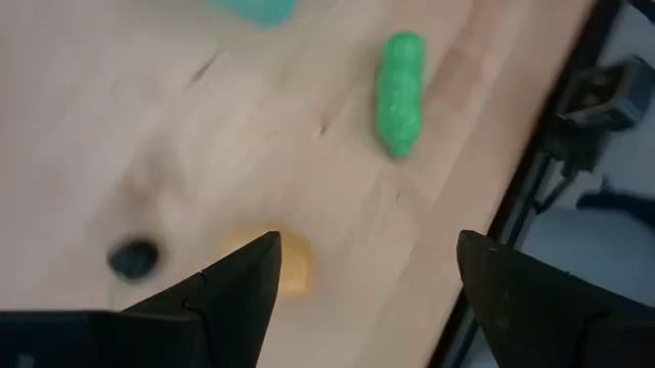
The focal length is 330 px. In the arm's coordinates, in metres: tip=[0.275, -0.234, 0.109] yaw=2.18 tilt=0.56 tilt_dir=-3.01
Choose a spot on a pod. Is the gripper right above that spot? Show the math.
Pod: pixel (399, 94)
Spot straight below the gripper: (302, 241)
Offset right in the picture ≈ 0.057 m
Offset up in the picture ≈ 0.092 m
Picture right, in the arm's axes = (cos(yaw), sin(yaw)) = (cos(2.18), sin(2.18)) = (-0.572, 0.820)
Picture up, in the arm's axes = (-sin(yaw), cos(yaw)) = (-0.820, -0.572)
Move = offset right × picture right + offset up × picture up = 0.057 × (-0.572, 0.820) + 0.092 × (-0.820, -0.572) = (-0.108, -0.006) m
New position = tip + move = (0.275, -0.234) + (-0.108, -0.006) = (0.167, -0.240) m
Distance to move = √((-0.108)² + (-0.006)²) = 0.108 m
Lined up (within 0.02 m)? 0.108 ≥ 0.02, so no
